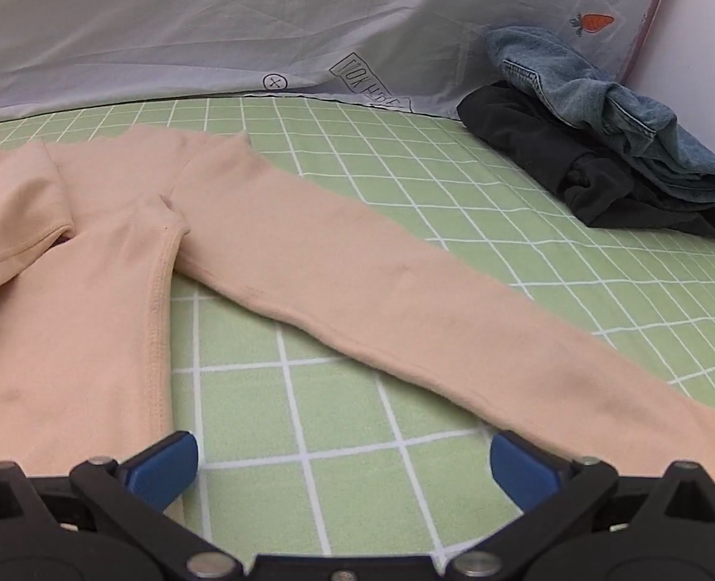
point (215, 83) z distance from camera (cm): 48.0
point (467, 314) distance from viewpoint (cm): 23.9
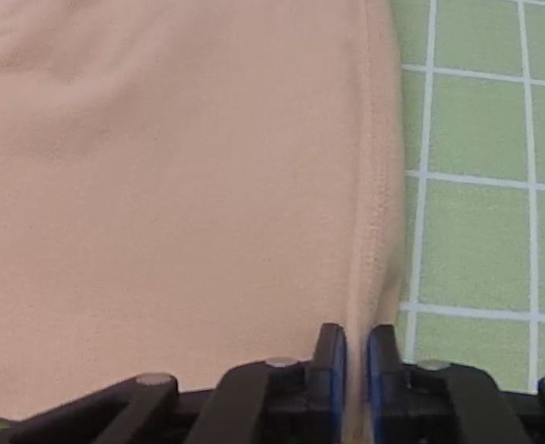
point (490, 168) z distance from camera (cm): 19.0
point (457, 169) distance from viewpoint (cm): 19.1
